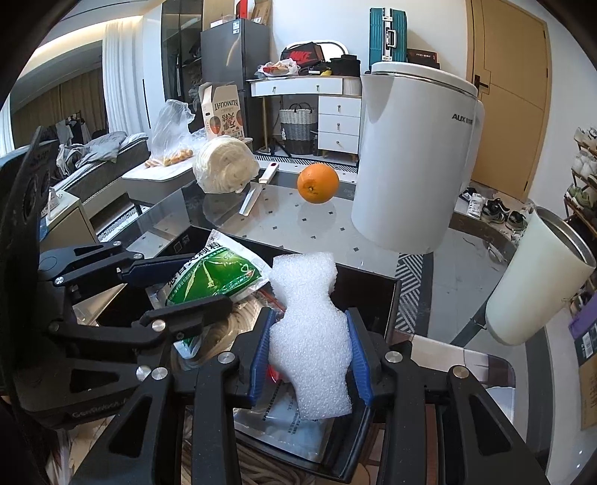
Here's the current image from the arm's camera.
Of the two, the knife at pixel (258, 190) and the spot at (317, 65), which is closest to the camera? The knife at pixel (258, 190)
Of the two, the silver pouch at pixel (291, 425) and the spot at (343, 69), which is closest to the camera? The silver pouch at pixel (291, 425)
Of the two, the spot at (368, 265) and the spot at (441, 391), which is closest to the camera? The spot at (441, 391)
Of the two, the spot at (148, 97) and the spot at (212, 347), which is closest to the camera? The spot at (212, 347)
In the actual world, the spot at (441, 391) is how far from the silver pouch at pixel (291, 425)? 10.0 centimetres
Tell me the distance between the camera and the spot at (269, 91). 155.2 centimetres
